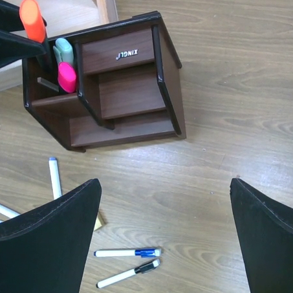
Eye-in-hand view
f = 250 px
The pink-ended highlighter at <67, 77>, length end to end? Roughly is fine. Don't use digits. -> thirty-seven millimetres
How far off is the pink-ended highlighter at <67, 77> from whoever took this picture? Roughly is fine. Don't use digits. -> two hundred ninety-four millimetres
